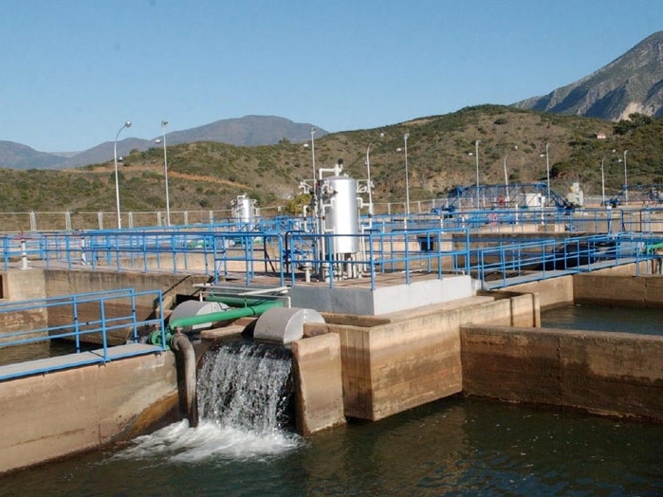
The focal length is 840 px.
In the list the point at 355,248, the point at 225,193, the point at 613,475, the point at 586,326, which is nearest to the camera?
the point at 613,475

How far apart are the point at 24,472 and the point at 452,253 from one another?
896cm

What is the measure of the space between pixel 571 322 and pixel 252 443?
11.2 metres

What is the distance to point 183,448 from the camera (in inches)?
552

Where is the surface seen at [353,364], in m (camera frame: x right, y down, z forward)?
(0.37, 2.00, 14.40)

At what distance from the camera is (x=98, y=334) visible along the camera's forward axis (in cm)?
2314

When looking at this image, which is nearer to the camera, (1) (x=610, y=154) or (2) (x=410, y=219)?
(2) (x=410, y=219)

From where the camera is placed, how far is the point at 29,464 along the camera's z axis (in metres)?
13.1

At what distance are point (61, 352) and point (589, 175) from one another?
5882 centimetres

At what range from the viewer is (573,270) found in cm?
2364

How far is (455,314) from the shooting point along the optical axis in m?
15.7

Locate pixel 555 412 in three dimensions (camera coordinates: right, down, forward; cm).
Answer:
(388, 283, 1450)

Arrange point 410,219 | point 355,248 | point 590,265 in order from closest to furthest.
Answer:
point 355,248 → point 590,265 → point 410,219

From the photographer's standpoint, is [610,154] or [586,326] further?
[610,154]

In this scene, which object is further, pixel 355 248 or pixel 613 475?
pixel 355 248

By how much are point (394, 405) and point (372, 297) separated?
1985mm

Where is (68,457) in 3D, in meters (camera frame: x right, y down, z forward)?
(-4.26, 3.39, 13.61)

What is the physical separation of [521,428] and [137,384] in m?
6.64

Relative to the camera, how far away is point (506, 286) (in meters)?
20.4

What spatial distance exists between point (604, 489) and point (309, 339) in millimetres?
5223

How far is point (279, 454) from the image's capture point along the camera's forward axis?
1334cm

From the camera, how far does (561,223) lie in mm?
38459

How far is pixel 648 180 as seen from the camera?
69084 mm
